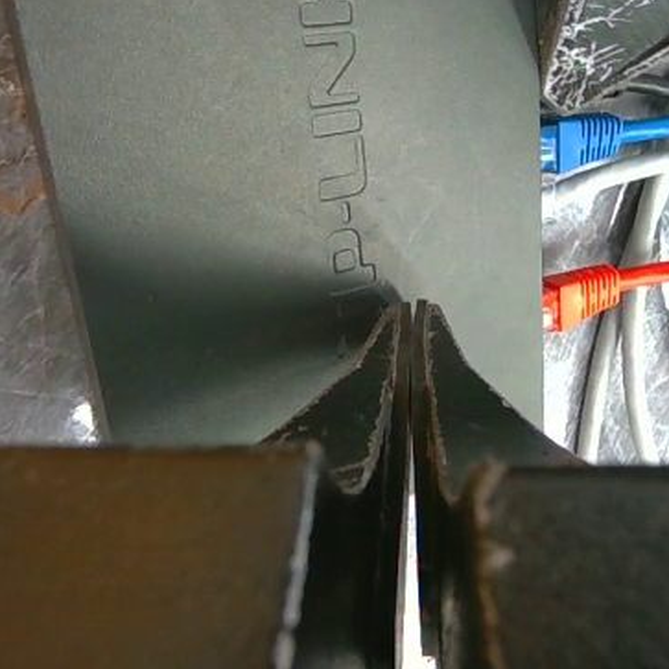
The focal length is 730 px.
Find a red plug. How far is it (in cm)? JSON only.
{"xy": [579, 293], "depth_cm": 18.9}
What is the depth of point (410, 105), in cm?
14.5
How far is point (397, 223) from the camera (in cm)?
14.9
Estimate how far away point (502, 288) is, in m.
0.167
